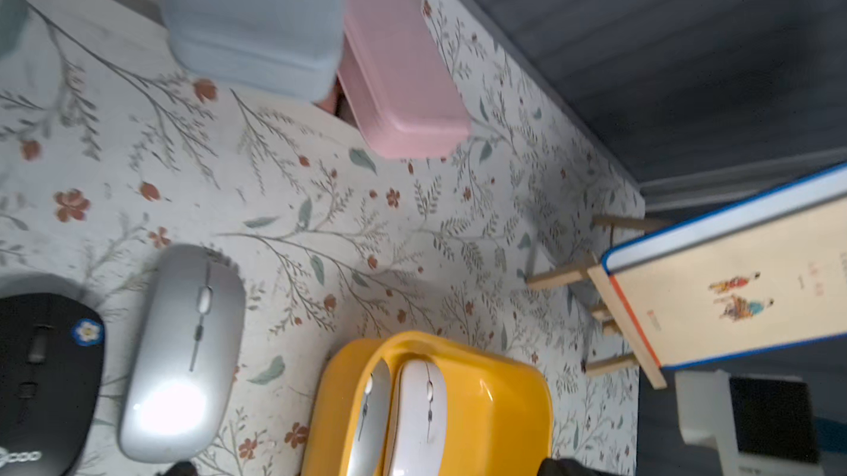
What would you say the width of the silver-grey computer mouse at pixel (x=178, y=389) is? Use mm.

53

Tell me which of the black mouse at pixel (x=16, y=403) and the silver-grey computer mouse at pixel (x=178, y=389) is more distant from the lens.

silver-grey computer mouse

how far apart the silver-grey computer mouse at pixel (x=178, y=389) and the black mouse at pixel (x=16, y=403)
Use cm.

6.9

